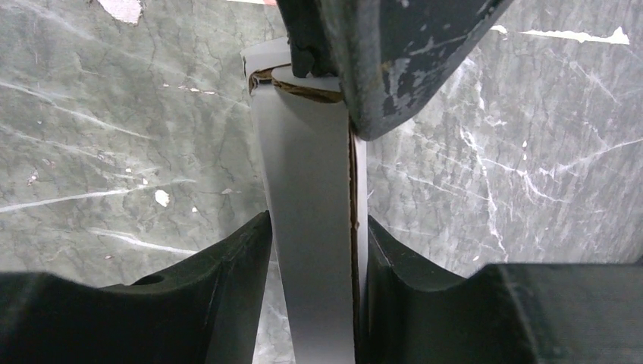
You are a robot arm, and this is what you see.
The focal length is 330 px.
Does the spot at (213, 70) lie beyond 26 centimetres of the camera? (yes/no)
No
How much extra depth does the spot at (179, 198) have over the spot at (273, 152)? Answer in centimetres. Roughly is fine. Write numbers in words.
Seven centimetres
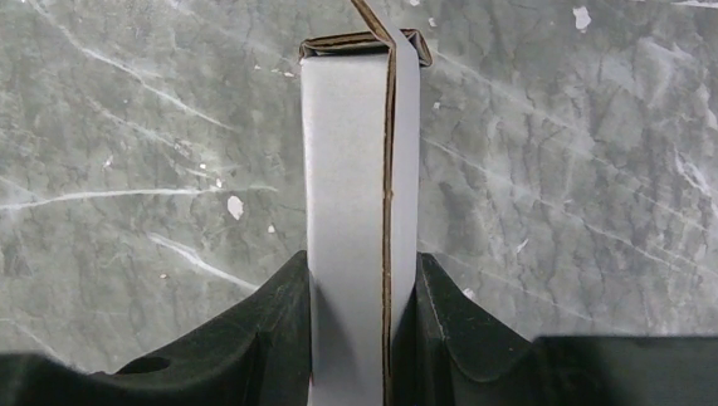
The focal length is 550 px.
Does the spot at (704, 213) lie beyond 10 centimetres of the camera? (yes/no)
Yes
